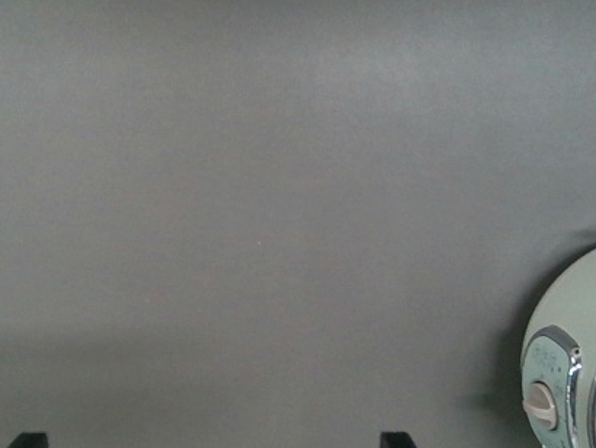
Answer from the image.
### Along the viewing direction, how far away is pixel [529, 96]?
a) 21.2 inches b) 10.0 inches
a

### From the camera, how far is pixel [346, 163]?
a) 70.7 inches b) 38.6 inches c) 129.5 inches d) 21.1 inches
d

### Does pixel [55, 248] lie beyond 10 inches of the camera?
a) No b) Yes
b

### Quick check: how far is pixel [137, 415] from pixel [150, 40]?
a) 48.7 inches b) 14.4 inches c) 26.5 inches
b

